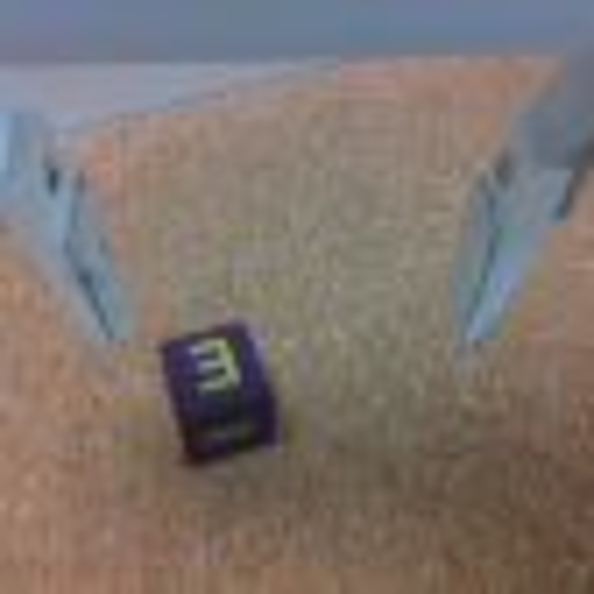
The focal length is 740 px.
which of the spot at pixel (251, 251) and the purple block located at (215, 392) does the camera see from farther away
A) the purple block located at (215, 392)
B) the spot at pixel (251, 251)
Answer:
B)
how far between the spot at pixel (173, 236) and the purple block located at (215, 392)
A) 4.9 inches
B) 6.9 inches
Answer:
A)
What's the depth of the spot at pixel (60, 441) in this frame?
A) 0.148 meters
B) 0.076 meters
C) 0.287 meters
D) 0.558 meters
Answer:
C)
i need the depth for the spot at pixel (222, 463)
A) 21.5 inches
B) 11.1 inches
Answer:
B)
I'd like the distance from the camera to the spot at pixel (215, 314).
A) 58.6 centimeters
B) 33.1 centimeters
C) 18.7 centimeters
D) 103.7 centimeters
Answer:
B)
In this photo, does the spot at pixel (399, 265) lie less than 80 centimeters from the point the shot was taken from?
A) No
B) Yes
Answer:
B)
